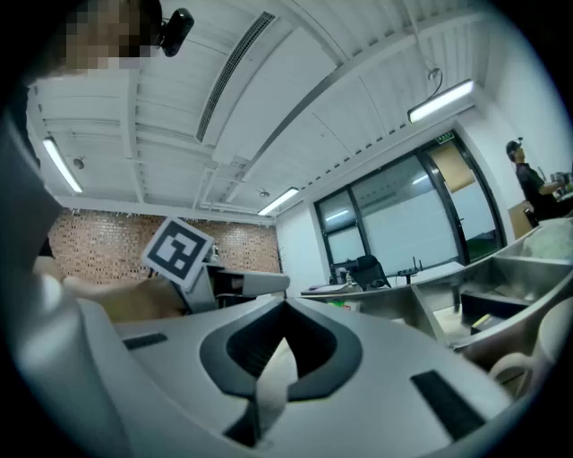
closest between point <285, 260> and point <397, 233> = point <397, 233>
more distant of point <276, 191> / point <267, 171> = point <276, 191>
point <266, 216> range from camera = 4.10m
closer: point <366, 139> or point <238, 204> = point <366, 139>
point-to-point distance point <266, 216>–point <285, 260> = 1.46m
